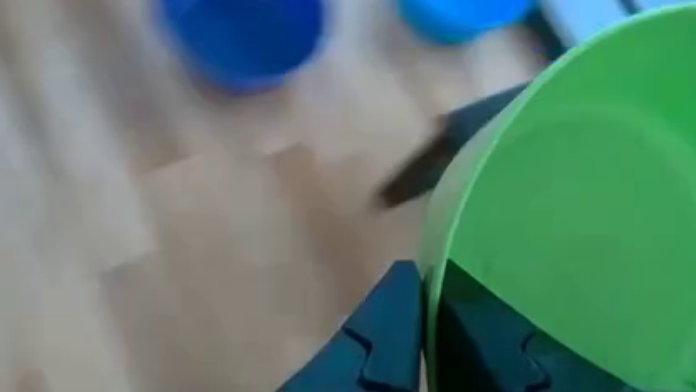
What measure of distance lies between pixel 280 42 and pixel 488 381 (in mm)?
379

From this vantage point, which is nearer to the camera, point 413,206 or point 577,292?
point 577,292

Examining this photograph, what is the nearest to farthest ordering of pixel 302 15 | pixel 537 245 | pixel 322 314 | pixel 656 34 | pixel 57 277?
pixel 656 34 → pixel 537 245 → pixel 57 277 → pixel 322 314 → pixel 302 15

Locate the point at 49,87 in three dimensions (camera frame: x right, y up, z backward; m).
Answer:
(-0.198, 0.072, -0.367)

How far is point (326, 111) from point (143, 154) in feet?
0.445

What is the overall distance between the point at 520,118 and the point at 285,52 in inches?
11.92

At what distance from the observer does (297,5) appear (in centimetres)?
40.7

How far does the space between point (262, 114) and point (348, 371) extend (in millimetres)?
356

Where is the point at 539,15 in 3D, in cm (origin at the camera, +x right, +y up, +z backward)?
(18.3, 17.2, -50.5)

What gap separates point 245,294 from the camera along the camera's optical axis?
36.0 centimetres

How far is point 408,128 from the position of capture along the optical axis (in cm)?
43.6

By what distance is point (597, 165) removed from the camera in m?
0.134

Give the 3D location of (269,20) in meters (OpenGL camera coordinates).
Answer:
(-0.060, 0.134, -0.416)

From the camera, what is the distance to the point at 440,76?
0.461 m

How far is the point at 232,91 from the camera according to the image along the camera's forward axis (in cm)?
40.2

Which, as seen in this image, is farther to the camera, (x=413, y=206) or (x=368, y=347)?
(x=413, y=206)

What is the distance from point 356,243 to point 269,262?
6.4 cm

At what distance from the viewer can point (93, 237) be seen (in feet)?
1.134

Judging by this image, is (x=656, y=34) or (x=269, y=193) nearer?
(x=656, y=34)

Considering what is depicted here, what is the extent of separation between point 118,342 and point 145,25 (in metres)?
0.223

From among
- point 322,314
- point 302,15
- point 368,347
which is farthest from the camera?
point 302,15

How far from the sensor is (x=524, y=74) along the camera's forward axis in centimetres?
48.5

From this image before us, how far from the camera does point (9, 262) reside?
329 millimetres
